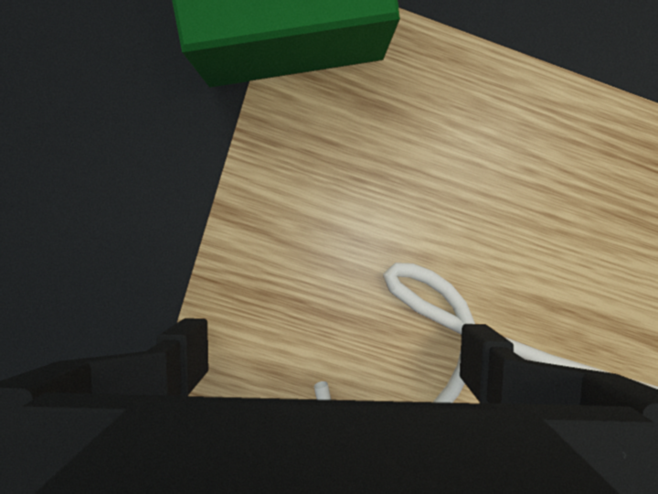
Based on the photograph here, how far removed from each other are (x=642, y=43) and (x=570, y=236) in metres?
0.08

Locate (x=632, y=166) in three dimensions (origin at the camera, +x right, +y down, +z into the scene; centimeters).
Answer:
(11.5, -3.1, 12.5)

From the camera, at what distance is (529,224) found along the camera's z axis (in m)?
0.12

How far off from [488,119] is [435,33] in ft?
0.12

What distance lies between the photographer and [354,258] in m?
0.12

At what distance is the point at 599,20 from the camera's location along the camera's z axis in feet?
0.40

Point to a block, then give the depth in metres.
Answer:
[281, 36], 0.093 metres

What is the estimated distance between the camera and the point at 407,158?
0.398ft

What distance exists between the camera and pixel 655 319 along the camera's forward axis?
5.09 inches

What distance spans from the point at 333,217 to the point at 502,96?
3.01 inches

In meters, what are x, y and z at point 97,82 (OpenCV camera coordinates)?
(-0.082, -0.058, 0.117)

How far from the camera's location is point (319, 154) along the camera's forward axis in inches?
4.72

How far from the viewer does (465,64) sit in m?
0.12

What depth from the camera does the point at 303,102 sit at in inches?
4.66

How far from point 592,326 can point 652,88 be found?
0.306 ft
